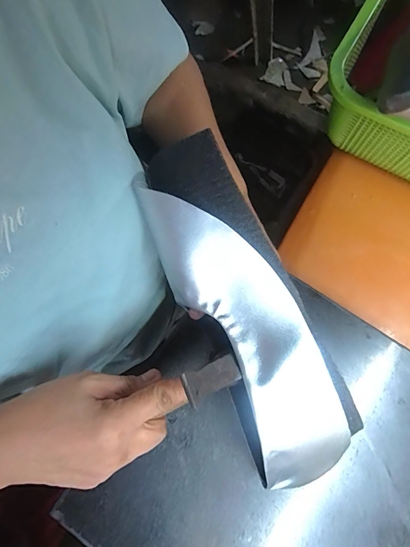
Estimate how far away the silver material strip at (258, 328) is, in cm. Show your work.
Endpoints: (167, 147), (323, 475)
Real span ≈ 29.6 cm
Span in the image = sqrt((323 - 167)^2 + (475 - 147)^2) = 363 px
Focal length ≈ 330 px
Depth = focal length * real span / span in the image = 330 * 29.6 / 363 = 26.9 cm
